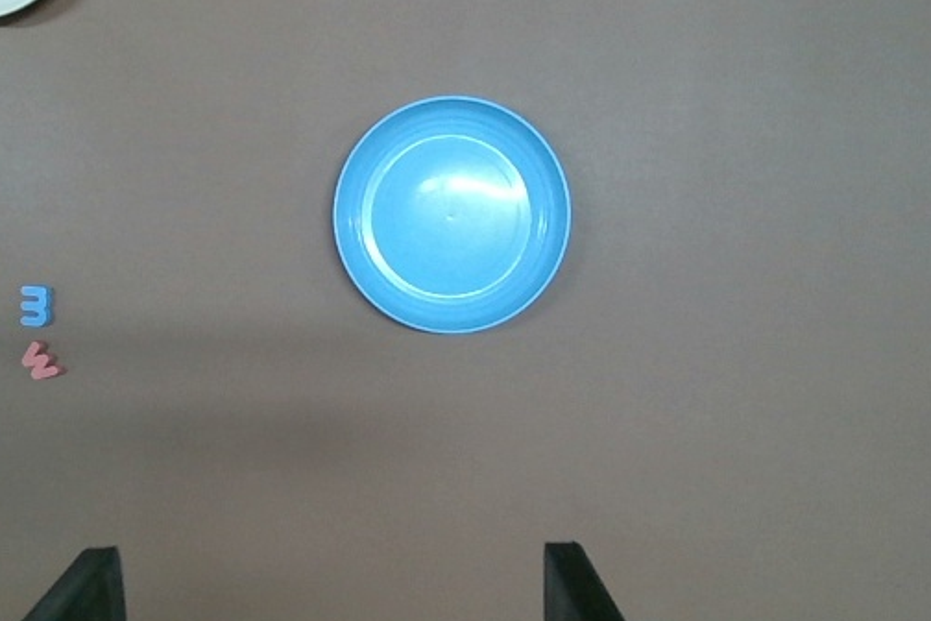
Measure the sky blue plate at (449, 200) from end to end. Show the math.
Physical size: about 19.5 cm
Edges: (368, 298), (534, 132)
Size in the image = sqrt((534 - 368)^2 + (298 - 132)^2) = 235 px
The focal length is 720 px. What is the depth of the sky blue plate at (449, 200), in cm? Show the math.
Depth = focal length * physical size / size in the image = 720 * 19.5 / 235 = 59.7 cm
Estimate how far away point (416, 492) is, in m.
0.643
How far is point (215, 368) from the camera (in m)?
0.643
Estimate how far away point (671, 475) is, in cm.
62.8
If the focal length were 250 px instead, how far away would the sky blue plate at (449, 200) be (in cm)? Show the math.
Depth = focal length * physical size / size in the image = 250 * 19.5 / 235 = 20.7 cm
